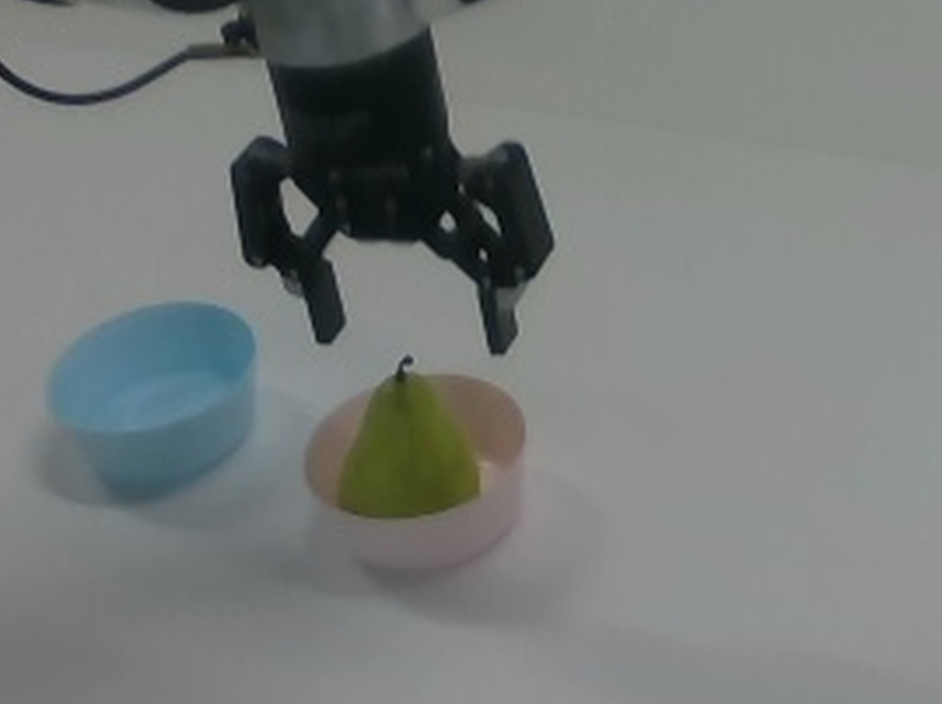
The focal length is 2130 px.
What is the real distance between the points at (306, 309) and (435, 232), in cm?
10.2
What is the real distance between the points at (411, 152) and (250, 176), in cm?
9.3
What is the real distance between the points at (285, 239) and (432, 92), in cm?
12.7
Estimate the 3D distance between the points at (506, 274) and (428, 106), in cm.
8.9
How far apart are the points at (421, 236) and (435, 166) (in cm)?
3.6
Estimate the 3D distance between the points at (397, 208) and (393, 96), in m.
0.061
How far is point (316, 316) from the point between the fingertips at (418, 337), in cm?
5.0
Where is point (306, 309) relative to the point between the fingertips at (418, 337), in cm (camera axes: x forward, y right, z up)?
0.5, -5.5, 1.3
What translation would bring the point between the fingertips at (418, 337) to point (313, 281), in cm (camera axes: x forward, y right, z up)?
-0.9, -5.0, 2.7
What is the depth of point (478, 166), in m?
0.957
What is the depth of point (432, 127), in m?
0.951
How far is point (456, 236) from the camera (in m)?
0.974
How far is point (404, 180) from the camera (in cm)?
96.6
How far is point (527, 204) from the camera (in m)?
0.968
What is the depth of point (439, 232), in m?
0.968
